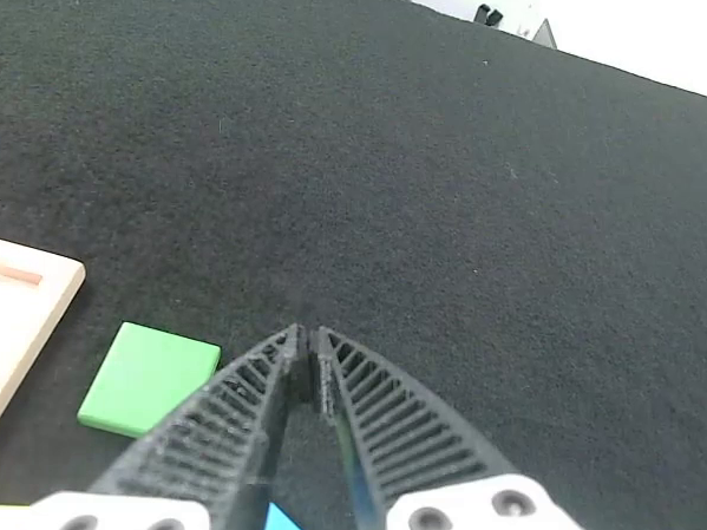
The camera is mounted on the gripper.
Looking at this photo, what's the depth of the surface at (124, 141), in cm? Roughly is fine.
24 cm.
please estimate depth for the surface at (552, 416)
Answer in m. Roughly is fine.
0.22 m.
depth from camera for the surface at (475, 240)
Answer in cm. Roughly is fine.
26 cm.
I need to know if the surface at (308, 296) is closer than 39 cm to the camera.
Yes.
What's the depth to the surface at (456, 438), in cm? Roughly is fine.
9 cm.
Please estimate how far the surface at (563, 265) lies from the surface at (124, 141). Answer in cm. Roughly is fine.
21 cm.
